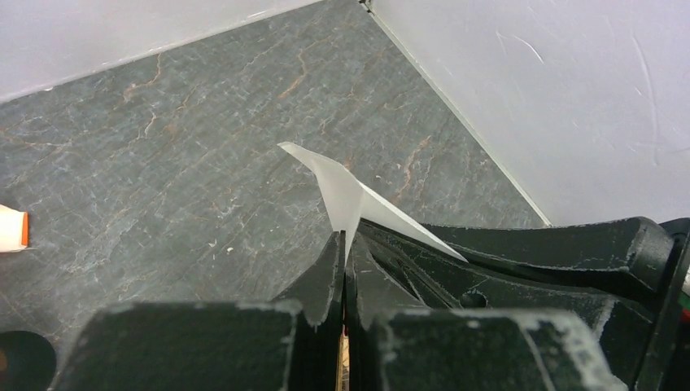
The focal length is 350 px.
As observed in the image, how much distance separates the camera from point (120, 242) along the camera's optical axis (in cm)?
46.5

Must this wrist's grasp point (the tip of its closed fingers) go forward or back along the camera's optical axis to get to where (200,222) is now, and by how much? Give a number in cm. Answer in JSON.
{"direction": "forward", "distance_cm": 35.2}

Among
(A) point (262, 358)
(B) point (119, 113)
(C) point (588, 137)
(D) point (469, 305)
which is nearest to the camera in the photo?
(A) point (262, 358)

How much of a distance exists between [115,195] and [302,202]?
26.1cm

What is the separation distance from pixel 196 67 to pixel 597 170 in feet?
2.328

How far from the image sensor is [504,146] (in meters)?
0.701

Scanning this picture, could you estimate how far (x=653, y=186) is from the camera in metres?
0.546

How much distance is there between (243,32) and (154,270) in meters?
0.445

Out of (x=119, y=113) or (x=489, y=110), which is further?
(x=489, y=110)

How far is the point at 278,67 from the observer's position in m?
0.638

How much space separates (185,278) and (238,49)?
0.407 m

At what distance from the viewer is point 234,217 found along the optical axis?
20.37 inches

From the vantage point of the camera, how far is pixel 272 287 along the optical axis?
0.495m

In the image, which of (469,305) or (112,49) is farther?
(112,49)

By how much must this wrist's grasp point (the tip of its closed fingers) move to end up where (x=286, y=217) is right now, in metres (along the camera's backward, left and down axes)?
(-0.390, 0.096, 0.013)

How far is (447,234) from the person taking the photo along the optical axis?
146 millimetres

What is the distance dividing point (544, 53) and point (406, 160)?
0.285 metres

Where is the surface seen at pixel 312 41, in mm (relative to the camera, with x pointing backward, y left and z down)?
(-682, 75, -300)

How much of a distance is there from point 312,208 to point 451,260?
0.430m

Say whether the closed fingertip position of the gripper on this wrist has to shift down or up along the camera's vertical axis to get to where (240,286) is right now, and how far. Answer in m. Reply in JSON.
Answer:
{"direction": "down", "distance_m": 0.106}

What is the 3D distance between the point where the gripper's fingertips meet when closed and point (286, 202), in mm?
411

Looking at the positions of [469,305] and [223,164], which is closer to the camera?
[469,305]

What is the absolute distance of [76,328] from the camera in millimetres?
418

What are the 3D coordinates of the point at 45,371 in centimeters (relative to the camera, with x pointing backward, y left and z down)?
(-38.6, 33.8, 19.5)

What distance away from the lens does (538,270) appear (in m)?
0.114

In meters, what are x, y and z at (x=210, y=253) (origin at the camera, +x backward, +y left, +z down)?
(-0.490, 0.196, 0.080)

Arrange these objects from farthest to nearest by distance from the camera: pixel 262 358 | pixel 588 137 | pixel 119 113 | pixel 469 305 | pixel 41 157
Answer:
pixel 588 137 → pixel 119 113 → pixel 41 157 → pixel 469 305 → pixel 262 358
